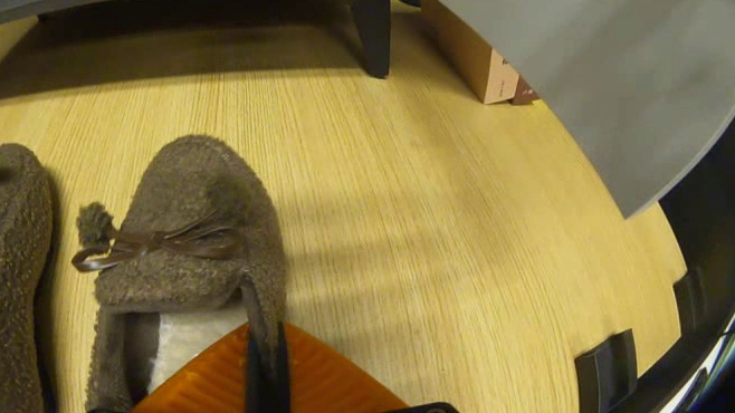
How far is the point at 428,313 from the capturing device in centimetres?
23.5

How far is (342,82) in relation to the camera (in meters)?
0.346

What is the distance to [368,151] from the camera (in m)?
0.301

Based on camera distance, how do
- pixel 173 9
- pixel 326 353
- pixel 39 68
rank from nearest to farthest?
pixel 326 353
pixel 39 68
pixel 173 9

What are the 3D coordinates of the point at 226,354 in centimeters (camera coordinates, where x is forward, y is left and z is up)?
(11.1, 4.6, -6.2)

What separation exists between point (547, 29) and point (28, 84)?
507mm

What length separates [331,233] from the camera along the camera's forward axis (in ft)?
0.826

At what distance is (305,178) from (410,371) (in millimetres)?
179

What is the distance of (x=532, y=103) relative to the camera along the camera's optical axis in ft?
1.328

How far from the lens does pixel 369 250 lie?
25.1 centimetres

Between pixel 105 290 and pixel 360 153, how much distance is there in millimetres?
229

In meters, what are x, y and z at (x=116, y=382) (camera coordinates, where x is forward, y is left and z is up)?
(0.106, 0.095, -0.091)

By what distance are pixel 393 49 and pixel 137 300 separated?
1.348ft

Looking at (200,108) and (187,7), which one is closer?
(200,108)

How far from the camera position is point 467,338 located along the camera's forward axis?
0.230m

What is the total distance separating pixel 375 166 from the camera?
29.3 centimetres

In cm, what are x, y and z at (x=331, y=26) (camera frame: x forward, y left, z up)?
(41.0, 3.4, 26.4)

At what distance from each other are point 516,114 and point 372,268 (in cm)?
27.4

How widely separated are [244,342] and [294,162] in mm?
187

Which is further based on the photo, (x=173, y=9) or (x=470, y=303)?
(x=173, y=9)

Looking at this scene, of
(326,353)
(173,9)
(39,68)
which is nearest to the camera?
(326,353)

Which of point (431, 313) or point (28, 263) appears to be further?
point (431, 313)

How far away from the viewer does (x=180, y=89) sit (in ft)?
0.976
